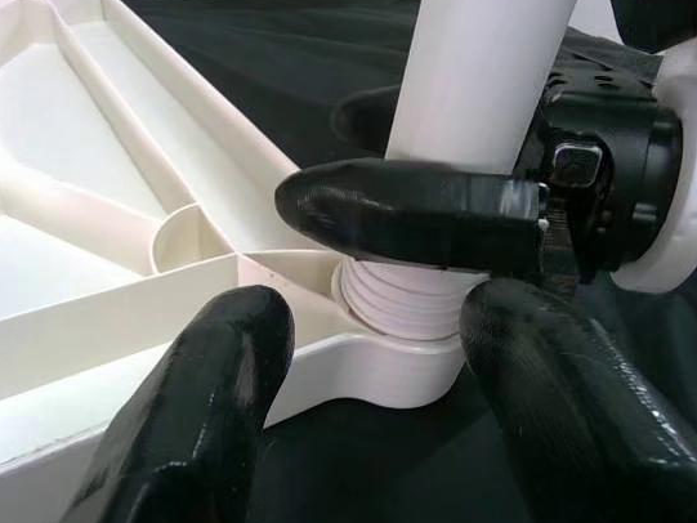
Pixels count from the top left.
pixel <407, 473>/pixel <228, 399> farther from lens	pixel <407, 473>
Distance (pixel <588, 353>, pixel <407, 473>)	0.066 m
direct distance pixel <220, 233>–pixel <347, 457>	0.064 m
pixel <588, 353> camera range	0.069 m
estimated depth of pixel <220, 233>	0.135 m
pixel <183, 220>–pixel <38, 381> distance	0.052 m
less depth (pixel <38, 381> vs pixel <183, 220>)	pixel <38, 381>
